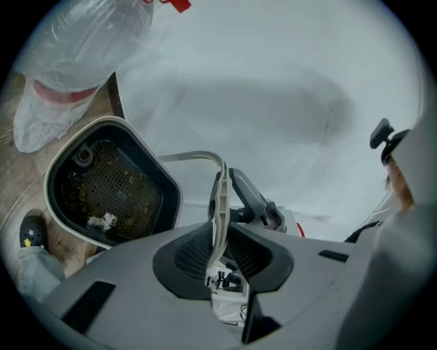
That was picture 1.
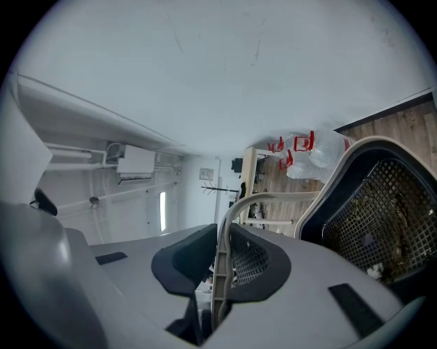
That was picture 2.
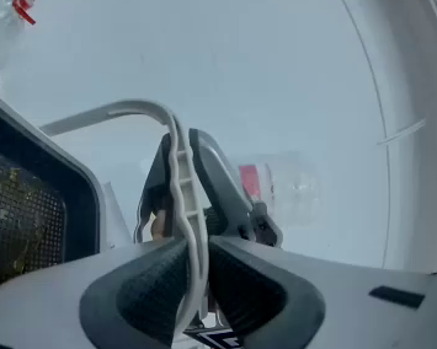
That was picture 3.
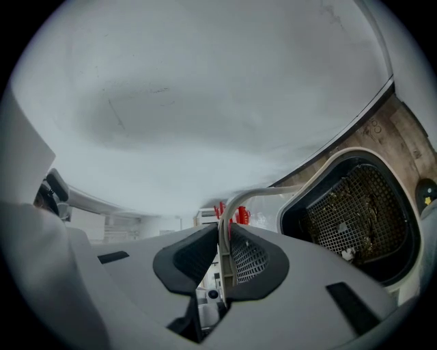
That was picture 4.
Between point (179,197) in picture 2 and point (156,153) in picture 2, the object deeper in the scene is point (179,197) in picture 2.
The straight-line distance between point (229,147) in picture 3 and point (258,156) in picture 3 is 11.3cm.
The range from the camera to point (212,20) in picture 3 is 60.0cm.
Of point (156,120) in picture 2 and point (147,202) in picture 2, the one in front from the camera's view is point (156,120) in picture 2.
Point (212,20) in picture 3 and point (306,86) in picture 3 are 47.3cm apart.
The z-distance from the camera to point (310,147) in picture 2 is 49.3cm.
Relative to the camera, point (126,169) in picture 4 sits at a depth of 34.0cm.
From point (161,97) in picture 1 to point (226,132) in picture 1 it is 25.8cm.
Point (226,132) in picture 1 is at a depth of 32.8cm.
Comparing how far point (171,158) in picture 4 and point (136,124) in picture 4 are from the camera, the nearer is point (136,124) in picture 4.
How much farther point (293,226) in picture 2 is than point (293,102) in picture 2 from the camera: 66.1cm.
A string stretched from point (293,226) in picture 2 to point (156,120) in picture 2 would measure 198.0cm.
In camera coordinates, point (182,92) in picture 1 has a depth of 26.6cm.
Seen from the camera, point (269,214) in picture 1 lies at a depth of 17.6cm.
